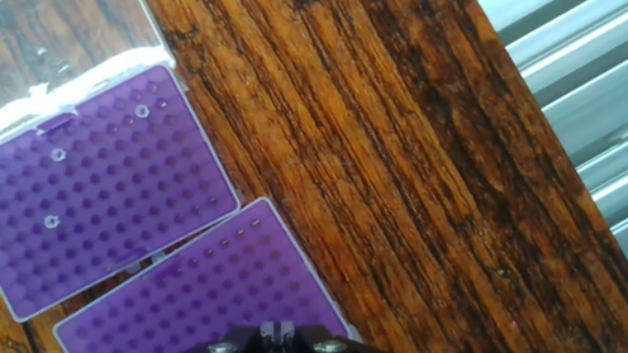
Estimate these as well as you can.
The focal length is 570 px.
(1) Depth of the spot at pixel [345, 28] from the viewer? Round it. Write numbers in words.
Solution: Thirty-two centimetres.
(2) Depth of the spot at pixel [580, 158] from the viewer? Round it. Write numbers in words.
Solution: Thirty-three centimetres.
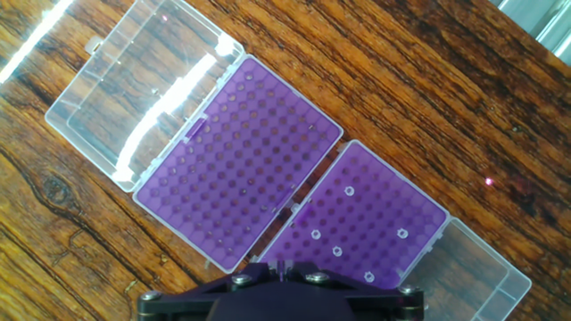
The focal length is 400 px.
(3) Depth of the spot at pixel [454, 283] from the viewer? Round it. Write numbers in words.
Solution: Thirty-one centimetres.
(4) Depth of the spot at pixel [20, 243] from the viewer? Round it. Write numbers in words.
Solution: Thirty-one centimetres.
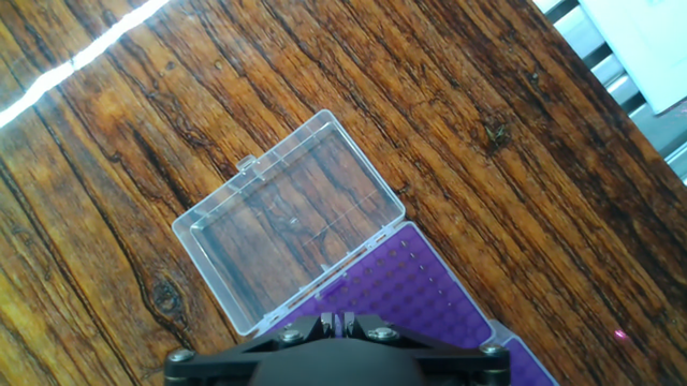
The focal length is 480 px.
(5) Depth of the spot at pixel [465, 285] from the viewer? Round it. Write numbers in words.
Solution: Thirty-three centimetres.
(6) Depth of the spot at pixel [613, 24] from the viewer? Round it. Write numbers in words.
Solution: Thirty-three centimetres.
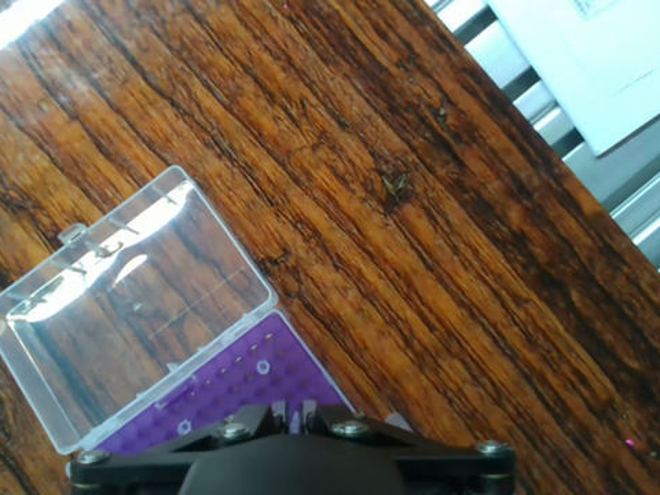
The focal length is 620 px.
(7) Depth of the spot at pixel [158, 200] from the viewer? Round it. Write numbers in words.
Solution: Thirty-three centimetres.
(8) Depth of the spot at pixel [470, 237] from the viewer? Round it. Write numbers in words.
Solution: Thirty-three centimetres.
